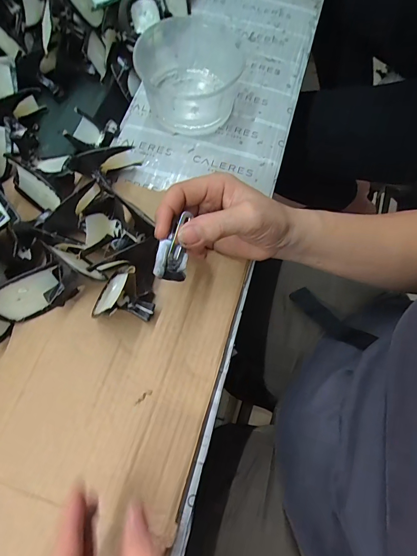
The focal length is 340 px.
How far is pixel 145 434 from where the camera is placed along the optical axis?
0.927ft

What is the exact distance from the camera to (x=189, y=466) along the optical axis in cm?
27.5

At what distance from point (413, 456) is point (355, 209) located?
79.3 centimetres

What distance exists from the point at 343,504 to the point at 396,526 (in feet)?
0.314

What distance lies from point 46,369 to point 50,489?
0.308 ft

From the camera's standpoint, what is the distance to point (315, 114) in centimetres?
63.4

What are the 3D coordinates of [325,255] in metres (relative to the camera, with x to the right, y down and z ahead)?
(0.115, -0.023, 0.335)

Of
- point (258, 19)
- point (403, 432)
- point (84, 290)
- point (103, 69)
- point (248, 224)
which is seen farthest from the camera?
point (258, 19)

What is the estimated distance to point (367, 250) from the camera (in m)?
0.331

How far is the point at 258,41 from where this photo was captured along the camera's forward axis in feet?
1.556

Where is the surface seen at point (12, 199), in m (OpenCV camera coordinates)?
(-0.215, -0.086, 0.373)

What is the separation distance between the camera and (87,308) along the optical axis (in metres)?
0.319

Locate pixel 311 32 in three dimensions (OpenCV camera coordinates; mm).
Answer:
(150, -357, 494)

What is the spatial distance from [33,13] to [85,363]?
420 millimetres

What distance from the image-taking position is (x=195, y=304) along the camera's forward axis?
0.324m

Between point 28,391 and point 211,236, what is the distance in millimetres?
207

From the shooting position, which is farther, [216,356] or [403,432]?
[216,356]

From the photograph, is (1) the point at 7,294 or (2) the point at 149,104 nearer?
(1) the point at 7,294

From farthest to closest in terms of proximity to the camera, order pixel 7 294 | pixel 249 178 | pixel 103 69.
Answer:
pixel 103 69
pixel 249 178
pixel 7 294

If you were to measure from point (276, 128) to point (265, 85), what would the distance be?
0.075m

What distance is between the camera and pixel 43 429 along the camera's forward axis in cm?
28.2

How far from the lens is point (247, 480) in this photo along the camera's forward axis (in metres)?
0.389

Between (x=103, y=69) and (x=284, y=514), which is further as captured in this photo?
(x=103, y=69)
